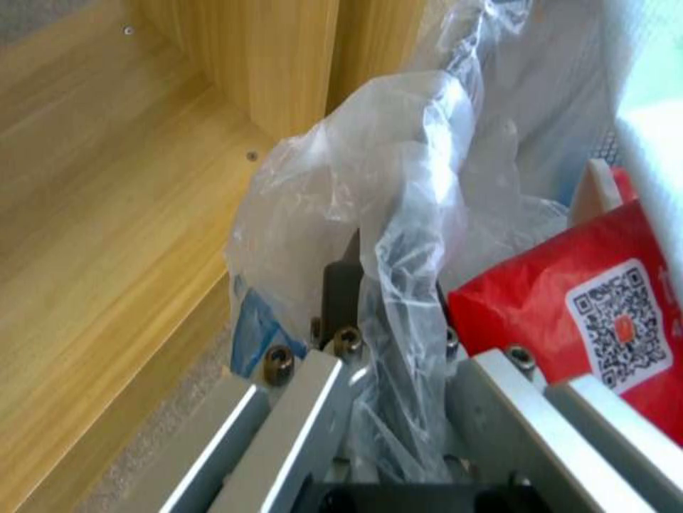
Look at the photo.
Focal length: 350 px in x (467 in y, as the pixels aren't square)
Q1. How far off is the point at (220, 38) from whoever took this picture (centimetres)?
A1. 41.8

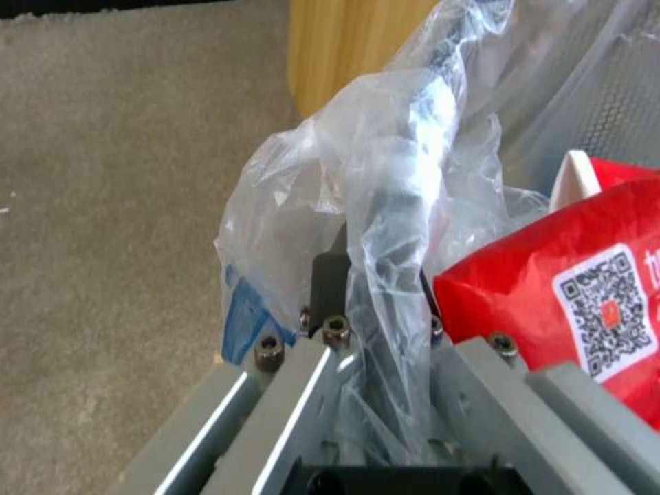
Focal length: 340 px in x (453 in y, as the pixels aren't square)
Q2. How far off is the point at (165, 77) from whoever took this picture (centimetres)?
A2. 71.6

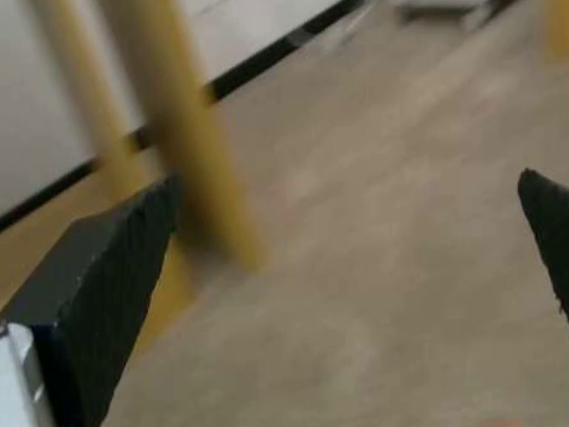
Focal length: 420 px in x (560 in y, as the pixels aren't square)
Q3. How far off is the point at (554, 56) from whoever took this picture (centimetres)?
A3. 78.5

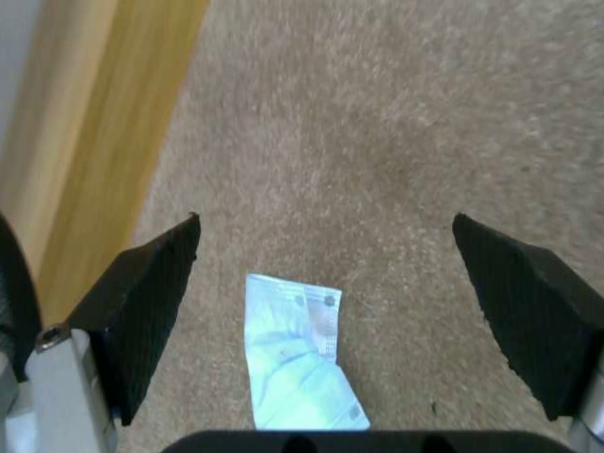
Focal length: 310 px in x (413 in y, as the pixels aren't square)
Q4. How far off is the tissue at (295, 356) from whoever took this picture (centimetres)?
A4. 23.5

